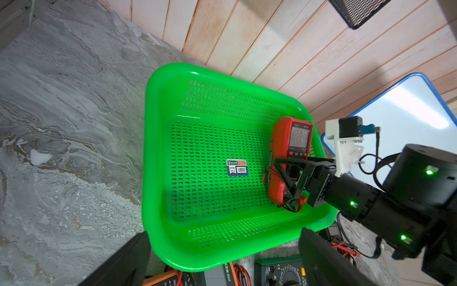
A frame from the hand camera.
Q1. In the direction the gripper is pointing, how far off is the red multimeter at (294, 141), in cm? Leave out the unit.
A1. 22.6

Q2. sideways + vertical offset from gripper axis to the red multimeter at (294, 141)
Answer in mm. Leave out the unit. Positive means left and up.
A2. -138, -48

